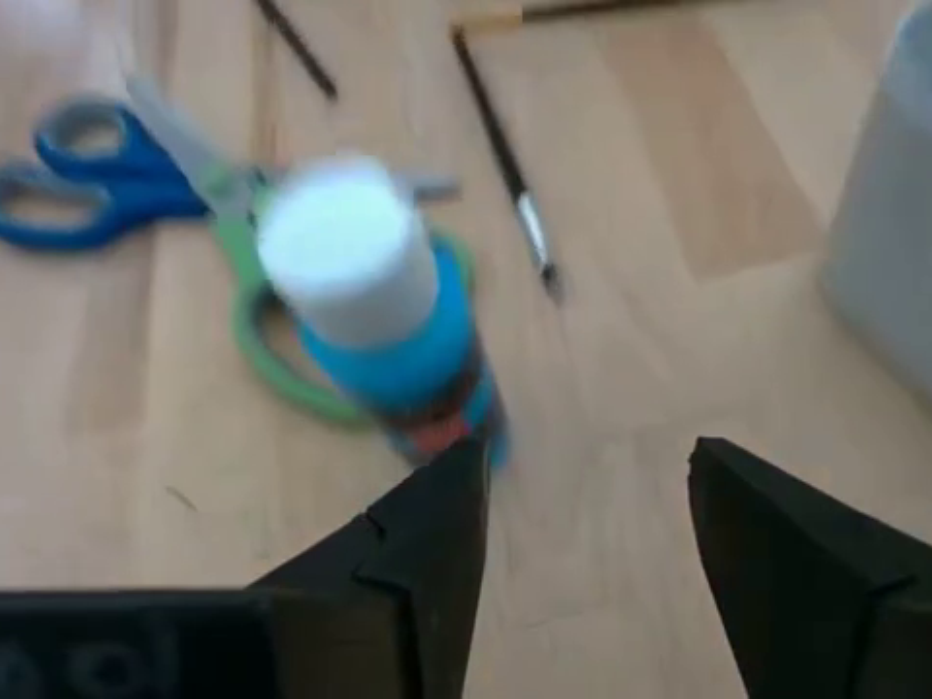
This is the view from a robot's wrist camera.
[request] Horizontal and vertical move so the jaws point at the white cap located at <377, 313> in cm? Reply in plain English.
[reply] Roughly 3.9 centimetres to the left and 2.1 centimetres up.
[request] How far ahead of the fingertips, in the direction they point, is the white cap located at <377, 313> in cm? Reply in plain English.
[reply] The white cap located at <377, 313> is 1.7 centimetres ahead.
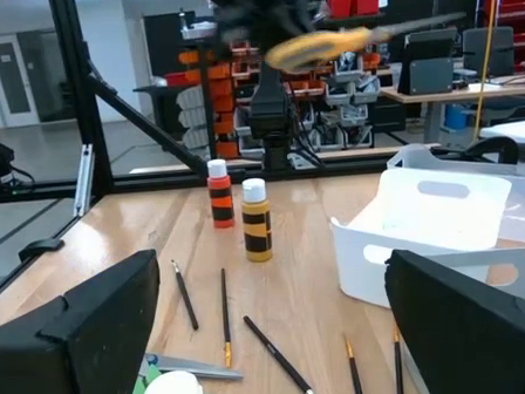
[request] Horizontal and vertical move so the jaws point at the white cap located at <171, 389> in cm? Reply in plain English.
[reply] Roughly 4.3 centimetres to the left and 10.0 centimetres down.
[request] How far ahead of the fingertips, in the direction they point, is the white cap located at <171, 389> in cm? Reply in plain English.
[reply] The white cap located at <171, 389> is 4.8 centimetres ahead.
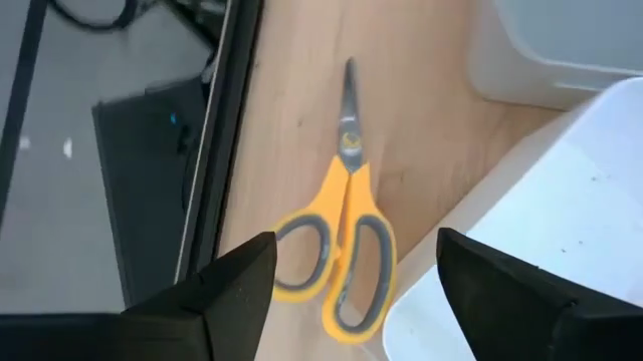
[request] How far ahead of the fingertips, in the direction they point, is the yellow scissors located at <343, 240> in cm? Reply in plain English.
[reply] The yellow scissors located at <343, 240> are 4.9 centimetres ahead.
